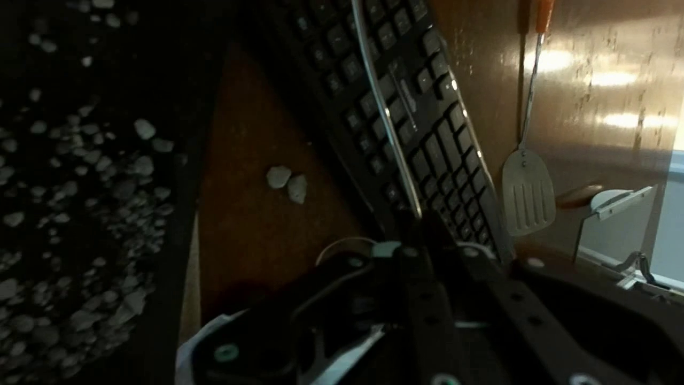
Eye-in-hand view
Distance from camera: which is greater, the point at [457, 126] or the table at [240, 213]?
The point at [457, 126]
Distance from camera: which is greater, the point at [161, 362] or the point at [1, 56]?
The point at [161, 362]
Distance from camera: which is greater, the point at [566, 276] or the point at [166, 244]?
The point at [166, 244]
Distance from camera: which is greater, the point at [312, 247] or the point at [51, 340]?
The point at [312, 247]
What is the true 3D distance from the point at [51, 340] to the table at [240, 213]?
Around 10.7cm
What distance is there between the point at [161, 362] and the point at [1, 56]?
Around 15.4cm
